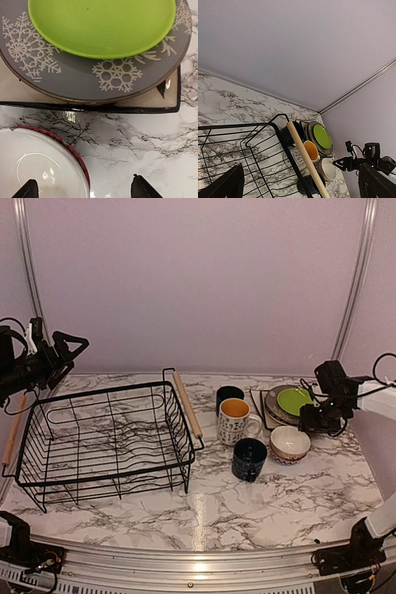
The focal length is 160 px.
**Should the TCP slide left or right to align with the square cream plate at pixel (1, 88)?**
left

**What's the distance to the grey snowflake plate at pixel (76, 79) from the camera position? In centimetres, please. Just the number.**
13.8

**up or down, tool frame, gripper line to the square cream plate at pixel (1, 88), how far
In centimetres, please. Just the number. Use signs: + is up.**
3.5

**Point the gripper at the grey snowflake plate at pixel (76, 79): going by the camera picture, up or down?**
up

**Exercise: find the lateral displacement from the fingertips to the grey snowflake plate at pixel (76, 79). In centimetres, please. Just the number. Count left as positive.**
0.5

